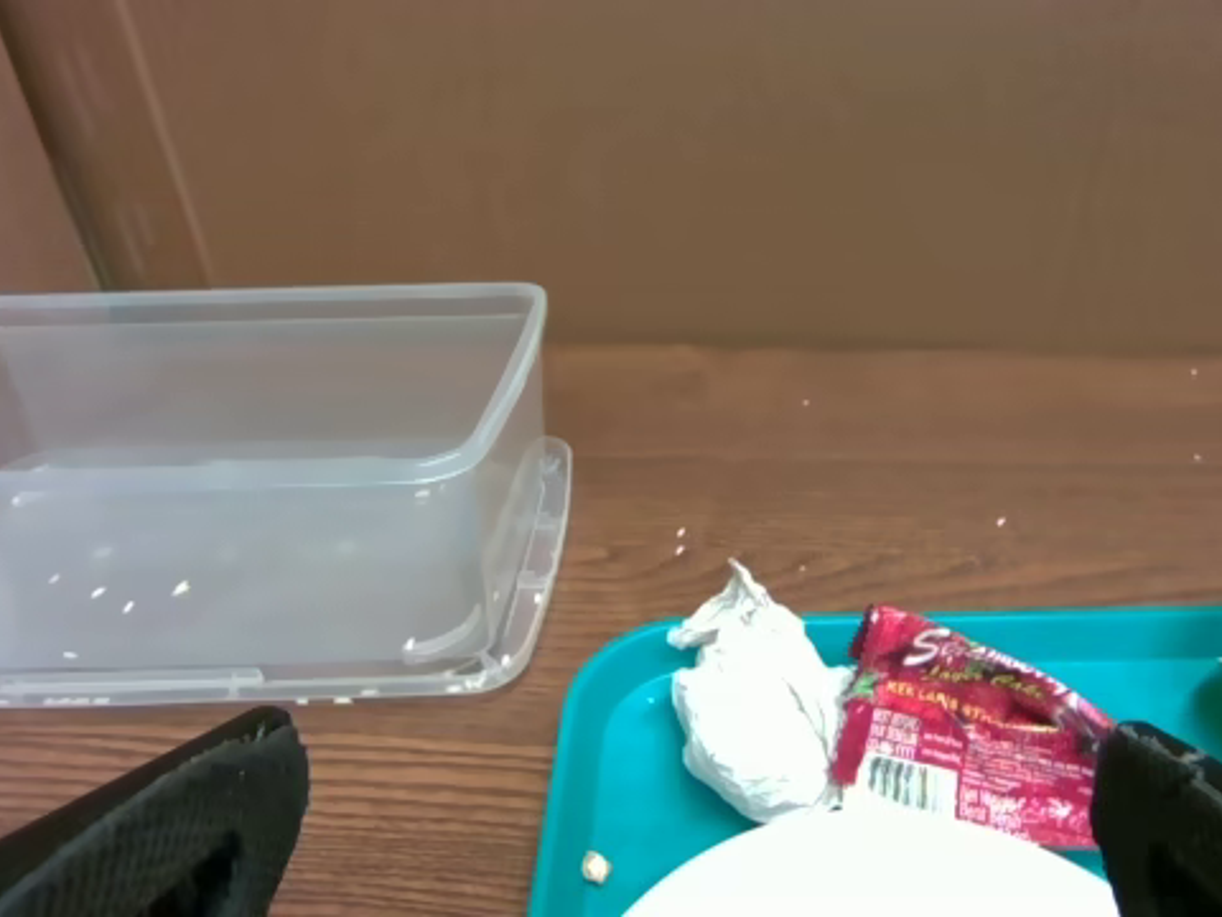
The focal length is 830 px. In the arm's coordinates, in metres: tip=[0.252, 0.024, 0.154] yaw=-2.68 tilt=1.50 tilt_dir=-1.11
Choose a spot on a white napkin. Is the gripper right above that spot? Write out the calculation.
White napkin: pixel (759, 691)
Spot straight below the gripper: below the image
Gap right in the image: about 0.017 m
Gap up in the image: about 0.131 m
Image right, in the arm's axes = (cos(yaw), sin(yaw)) = (cos(-2.68), sin(-2.68)) = (-0.895, -0.445)
Image up, in the arm's axes = (-sin(yaw), cos(yaw)) = (0.445, -0.895)
Move = gap right * image right + gap up * image up = 0.017 * (-0.895, -0.445) + 0.131 * (0.445, -0.895) = (0.043, -0.125) m
Target = tip + move = (0.252, 0.024) + (0.043, -0.125) = (0.295, -0.101) m
Length of the move = sqrt(0.043^2 + (-0.125)^2) = 0.132 m
Lined up (within 0.02 m)? 0.132 >= 0.02, so no
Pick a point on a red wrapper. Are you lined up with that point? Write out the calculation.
Red wrapper: pixel (968, 739)
Spot straight below the gripper: below the image
Gap right in the image: about 0.084 m
Gap up in the image: about 0.120 m
Image right, in the arm's axes = (cos(yaw), sin(yaw)) = (cos(-2.68), sin(-2.68)) = (-0.895, -0.445)
Image up, in the arm's axes = (-sin(yaw), cos(yaw)) = (0.445, -0.895)
Move = gap right * image right + gap up * image up = 0.084 * (-0.895, -0.445) + 0.120 * (0.445, -0.895) = (-0.022, -0.145) m
Target = tip + move = (0.252, 0.024) + (-0.022, -0.145) = (0.230, -0.121) m
Length of the move = sqrt((-0.022)^2 + (-0.145)^2) = 0.147 m
Lined up (within 0.02 m)? 0.147 >= 0.02, so no
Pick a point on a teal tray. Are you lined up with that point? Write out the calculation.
Teal tray: pixel (1134, 658)
Spot straight below the gripper: below the image
Gap right in the image: about 0.170 m
Gap up in the image: about 0.179 m
Image right, in the arm's axes = (cos(yaw), sin(yaw)) = (cos(-2.68), sin(-2.68)) = (-0.895, -0.445)
Image up, in the arm's axes = (-sin(yaw), cos(yaw)) = (0.445, -0.895)
Move = gap right * image right + gap up * image up = 0.170 * (-0.895, -0.445) + 0.179 * (0.445, -0.895) = (-0.072, -0.236) m
Target = tip + move = (0.252, 0.024) + (-0.072, -0.236) = (0.180, -0.212) m
Length of the move = sqrt((-0.072)^2 + (-0.236)^2) = 0.247 m
Lined up (within 0.02 m)? 0.247 >= 0.02, so no
